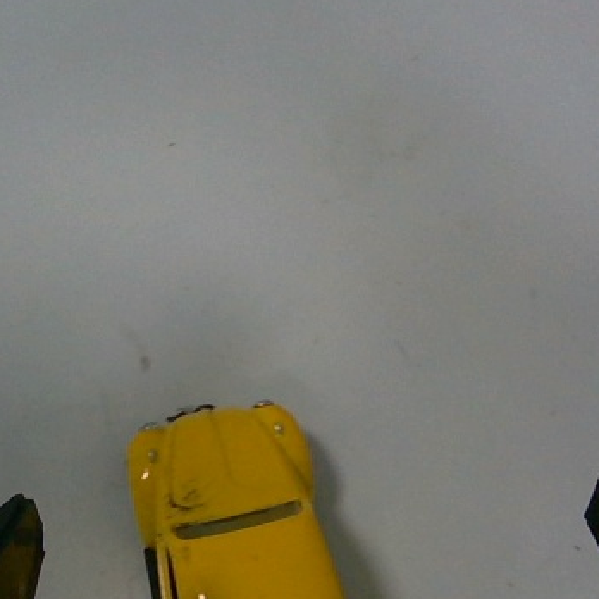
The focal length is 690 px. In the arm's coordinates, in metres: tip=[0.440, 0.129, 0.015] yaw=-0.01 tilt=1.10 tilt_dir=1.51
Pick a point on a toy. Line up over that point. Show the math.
Toy: pixel (238, 574)
Going straight down, the gripper lands at: (241, 592)
Error right in the image ≈ -0.001 m
Error up in the image ≈ 0.004 m
Image right, in the arm's axes = (cos(yaw), sin(yaw)) = (cos(-0.01), sin(-0.01)) = (1.000, -0.010)
Image up, in the arm's axes = (-sin(yaw), cos(yaw)) = (0.010, 1.000)
Move = error right · image right + error up · image up = -0.001 · (1.000, -0.010) + 0.004 · (0.010, 1.000) = (-0.001, 0.004) m
Target = tip + move = (0.440, 0.129) + (-0.001, 0.004) = (0.439, 0.133) m
Length of the move = √((-0.001)² + 0.004²) = 0.004 m
Lined up before the move (within 0.02 m)? 0.004 < 0.02, so yes
